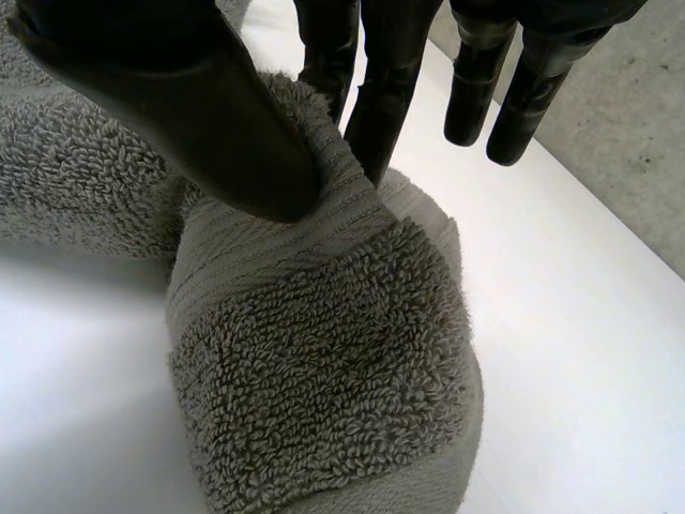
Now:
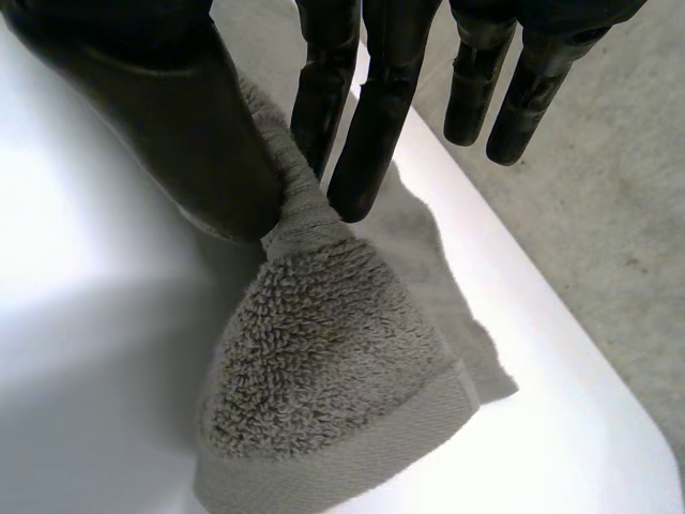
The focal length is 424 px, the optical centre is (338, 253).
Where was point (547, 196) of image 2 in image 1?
[683, 194]
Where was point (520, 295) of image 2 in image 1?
[668, 311]
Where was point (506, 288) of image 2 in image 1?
[651, 306]
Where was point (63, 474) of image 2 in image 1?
out of view
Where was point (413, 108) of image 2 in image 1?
hidden
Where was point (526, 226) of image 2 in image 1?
[658, 229]
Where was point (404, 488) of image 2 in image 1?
out of view
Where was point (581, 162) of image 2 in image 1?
out of view
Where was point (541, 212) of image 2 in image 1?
[676, 213]
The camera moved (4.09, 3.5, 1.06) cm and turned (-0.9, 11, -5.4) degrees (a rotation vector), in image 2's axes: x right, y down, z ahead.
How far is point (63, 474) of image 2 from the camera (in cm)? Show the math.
Match in image 1: out of view, so can't triangulate
Depth ≈ 12.8 cm
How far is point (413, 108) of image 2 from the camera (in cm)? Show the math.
Match in image 1: hidden, so can't triangulate
Depth ≈ 71.1 cm
